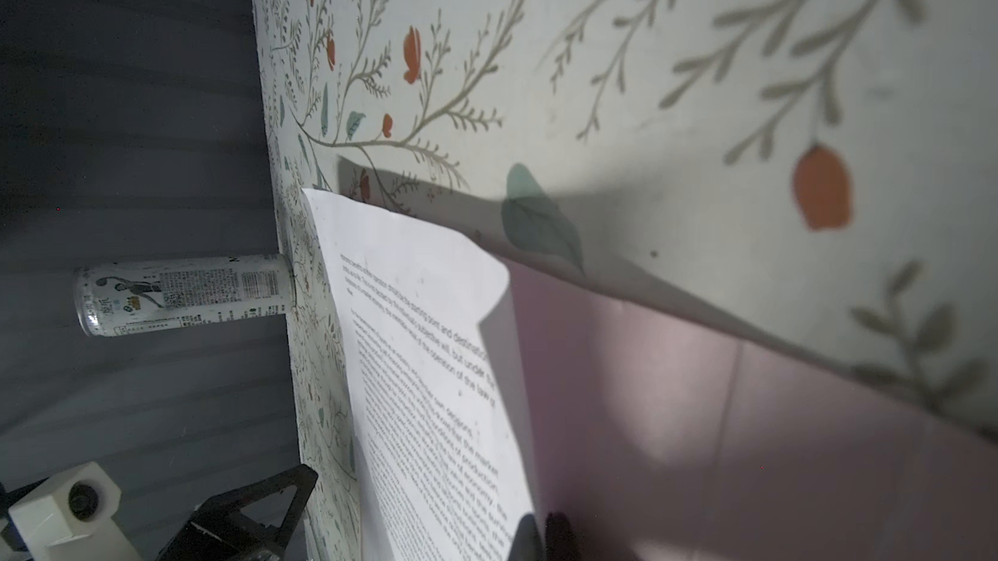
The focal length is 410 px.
Is the files near (427,391) to the left of the robot's fingers? Reply YES or NO.
YES.
Is the pink leaf near (770,453) offset to the right relative to the end effector? Reply YES or NO.
YES.
To steer the gripper away from the pink leaf near (770,453), which vertical direction in the image is correct?
Down.
